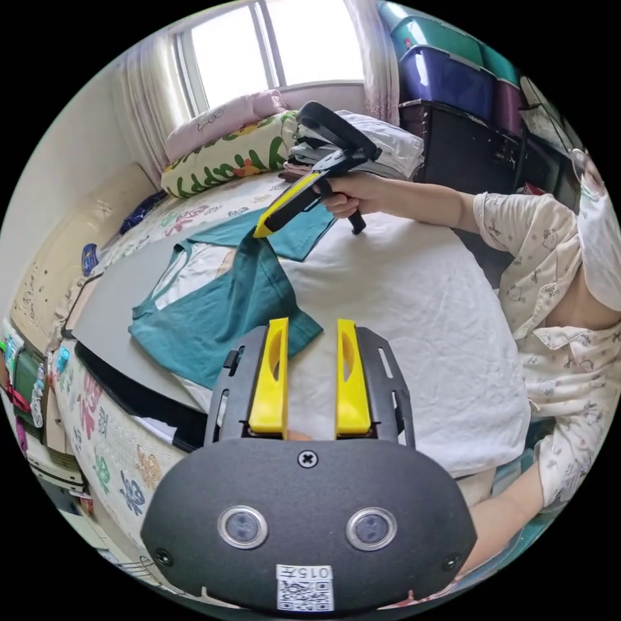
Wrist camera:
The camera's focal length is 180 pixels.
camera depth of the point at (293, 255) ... 47.8 centimetres
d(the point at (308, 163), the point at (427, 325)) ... 105.1 centimetres
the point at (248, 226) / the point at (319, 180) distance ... 42.3 centimetres
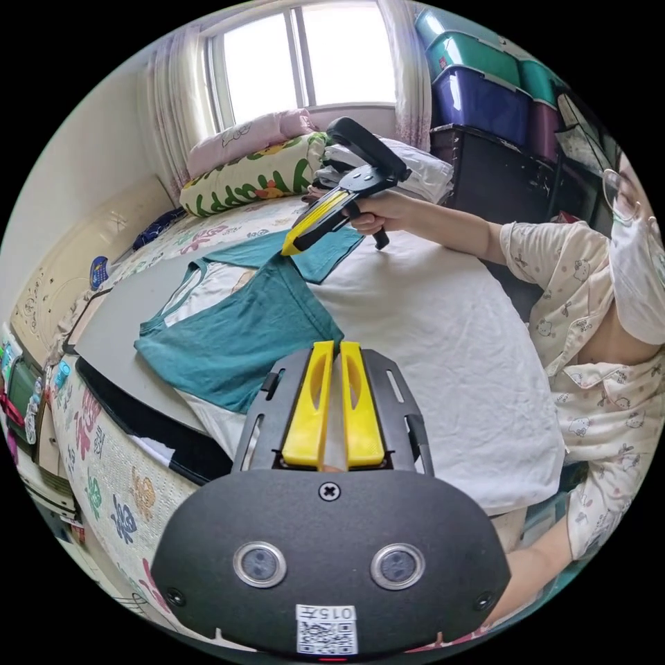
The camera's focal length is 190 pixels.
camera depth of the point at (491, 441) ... 23.4 centimetres
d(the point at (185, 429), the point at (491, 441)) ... 56.1 centimetres
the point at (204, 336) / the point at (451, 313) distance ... 57.1 centimetres
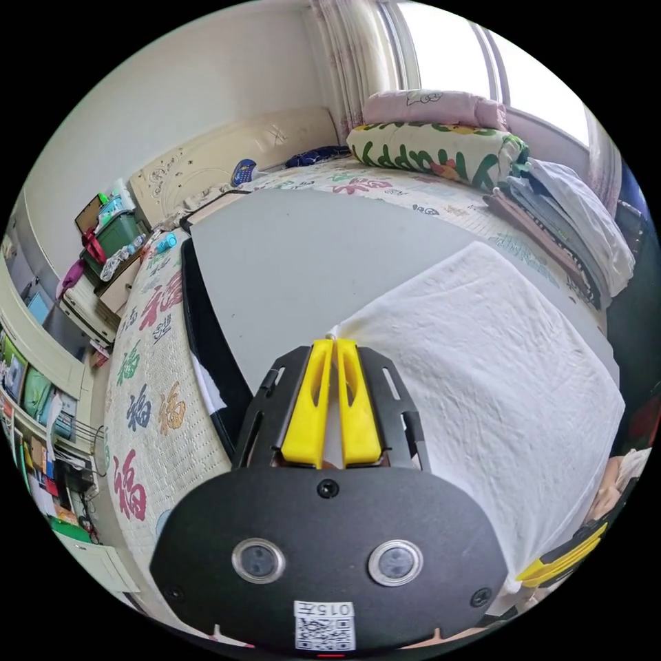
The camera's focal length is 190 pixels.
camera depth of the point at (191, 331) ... 43.5 centimetres
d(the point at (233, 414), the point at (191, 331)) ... 28.8 centimetres
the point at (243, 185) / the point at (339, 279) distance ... 242.4 centimetres
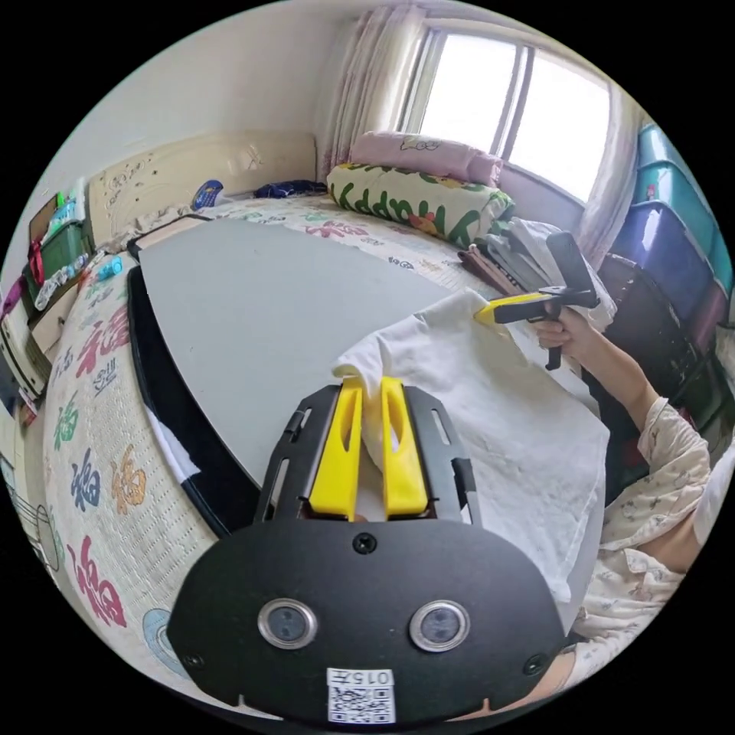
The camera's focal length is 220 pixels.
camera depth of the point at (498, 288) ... 88.4 centimetres
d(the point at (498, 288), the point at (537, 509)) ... 95.4 centimetres
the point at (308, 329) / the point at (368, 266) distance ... 41.6 centimetres
